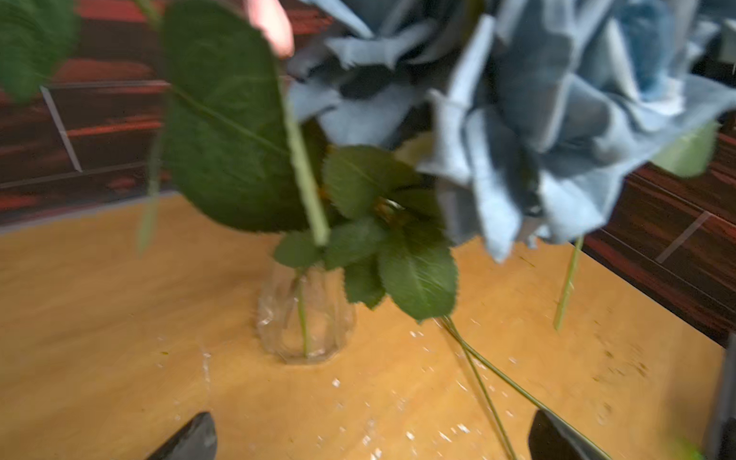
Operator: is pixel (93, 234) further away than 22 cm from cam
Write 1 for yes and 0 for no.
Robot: 1
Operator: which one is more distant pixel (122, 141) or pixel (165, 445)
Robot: That would be pixel (122, 141).
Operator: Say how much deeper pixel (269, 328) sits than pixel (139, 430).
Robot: By about 8.3 cm.
